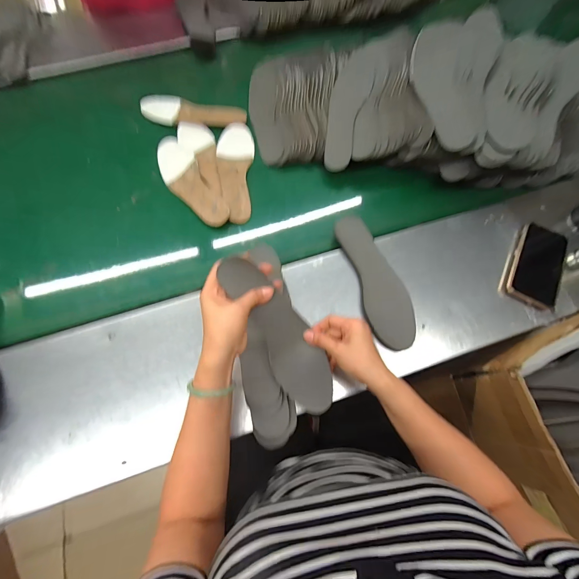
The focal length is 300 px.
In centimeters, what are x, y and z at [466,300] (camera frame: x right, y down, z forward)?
(31.9, 2.0, 53.5)

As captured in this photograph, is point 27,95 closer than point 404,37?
No

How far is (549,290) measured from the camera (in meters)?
0.558

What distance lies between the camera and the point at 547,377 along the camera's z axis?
1.648 ft

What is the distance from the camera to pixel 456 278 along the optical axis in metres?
0.548

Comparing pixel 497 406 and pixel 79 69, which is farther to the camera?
pixel 79 69

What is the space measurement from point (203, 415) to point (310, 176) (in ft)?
1.735

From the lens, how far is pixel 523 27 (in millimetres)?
1062

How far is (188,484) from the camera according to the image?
1.131 feet

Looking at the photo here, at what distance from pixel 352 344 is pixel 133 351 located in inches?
13.89

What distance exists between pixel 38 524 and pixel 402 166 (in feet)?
5.179

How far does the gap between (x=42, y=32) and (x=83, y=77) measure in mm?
198

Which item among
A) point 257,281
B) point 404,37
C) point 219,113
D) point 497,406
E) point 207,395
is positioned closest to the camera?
point 207,395

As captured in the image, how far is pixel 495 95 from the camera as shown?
55.6cm

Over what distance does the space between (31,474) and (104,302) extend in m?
0.273

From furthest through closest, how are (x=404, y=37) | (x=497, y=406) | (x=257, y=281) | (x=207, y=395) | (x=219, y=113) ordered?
(x=219, y=113)
(x=404, y=37)
(x=497, y=406)
(x=257, y=281)
(x=207, y=395)

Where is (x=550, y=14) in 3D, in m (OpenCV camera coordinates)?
(0.907, -0.959, 1.031)

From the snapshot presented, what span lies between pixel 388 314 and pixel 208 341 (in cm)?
30.5

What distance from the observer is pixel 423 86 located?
22.90 inches

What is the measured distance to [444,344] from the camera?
1.653 ft

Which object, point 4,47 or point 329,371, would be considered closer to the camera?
point 329,371

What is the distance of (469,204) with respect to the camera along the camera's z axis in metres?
0.625

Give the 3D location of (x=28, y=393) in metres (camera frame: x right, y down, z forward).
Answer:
(-0.408, 0.163, 0.463)
